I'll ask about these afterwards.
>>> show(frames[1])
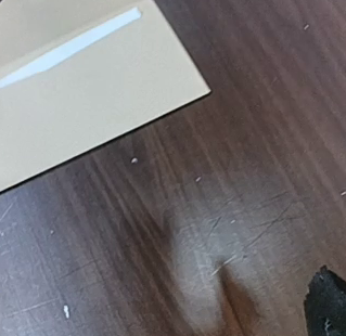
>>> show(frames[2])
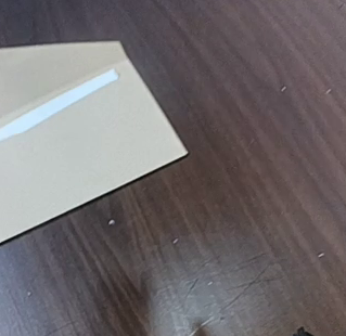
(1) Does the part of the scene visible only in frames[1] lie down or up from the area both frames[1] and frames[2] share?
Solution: Down
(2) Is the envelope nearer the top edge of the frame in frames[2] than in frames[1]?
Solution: No
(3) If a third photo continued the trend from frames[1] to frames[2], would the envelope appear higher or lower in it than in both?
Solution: Lower
